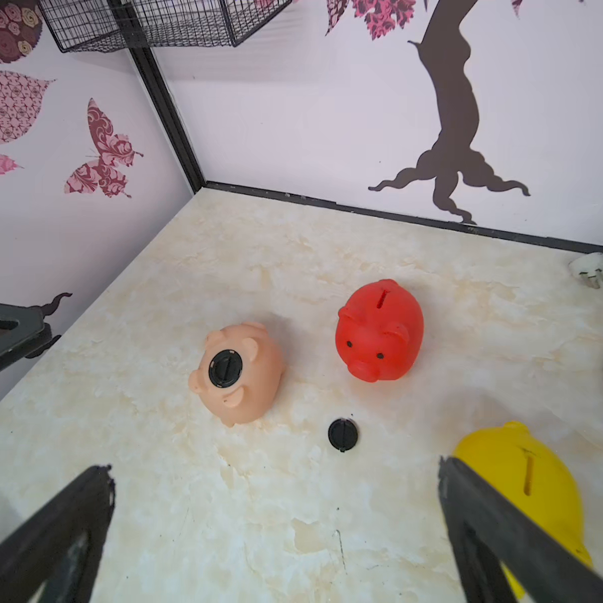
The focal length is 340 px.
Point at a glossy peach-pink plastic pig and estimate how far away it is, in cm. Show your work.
Pixel: (259, 376)
Edges: (202, 356), (278, 390)
Size in pixels = √((278 - 202)² + (390 - 356)²) = 83 px
True size ≈ 10.3 cm
Depth = focal length · true size / size in pixels = 340 · 10.3 / 83 = 42.2 cm
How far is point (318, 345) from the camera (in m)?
0.516
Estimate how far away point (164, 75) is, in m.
0.715
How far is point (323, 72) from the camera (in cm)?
55.6
